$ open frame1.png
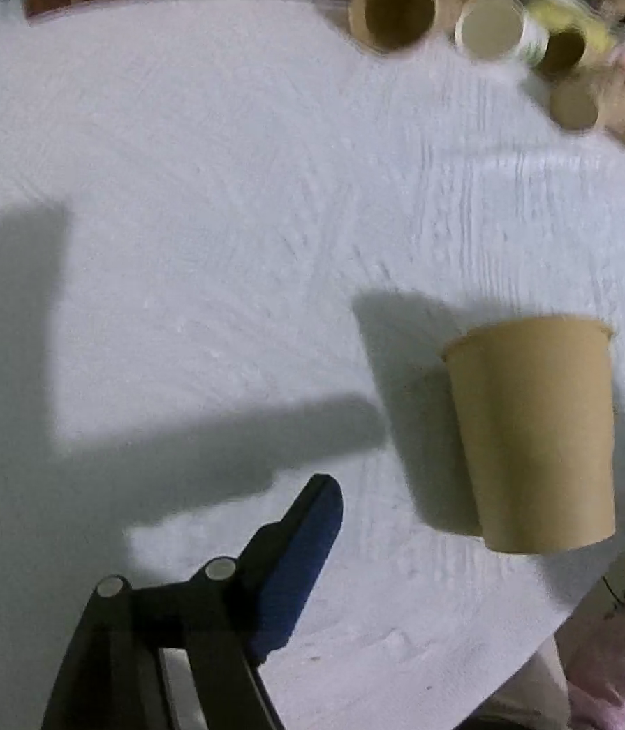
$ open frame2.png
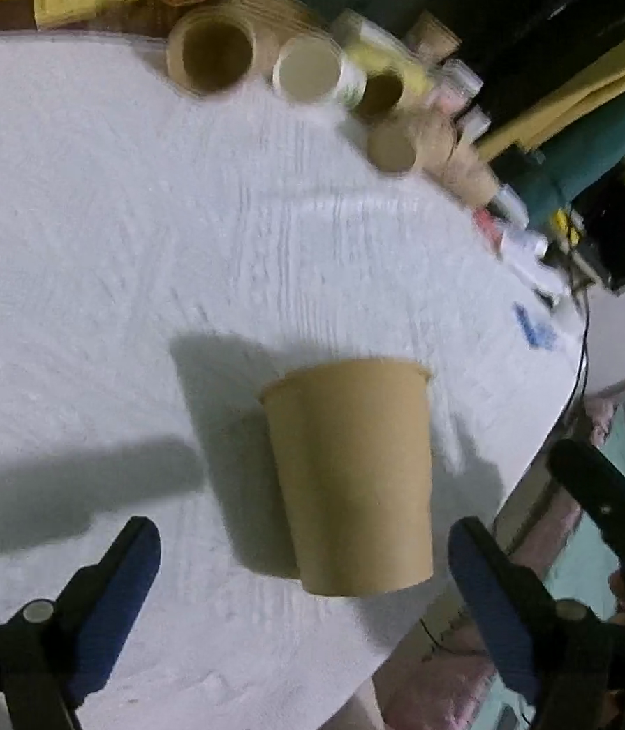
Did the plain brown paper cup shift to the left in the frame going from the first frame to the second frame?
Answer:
yes
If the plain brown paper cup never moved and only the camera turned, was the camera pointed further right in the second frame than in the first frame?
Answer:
yes
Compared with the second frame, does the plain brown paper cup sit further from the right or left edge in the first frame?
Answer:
left
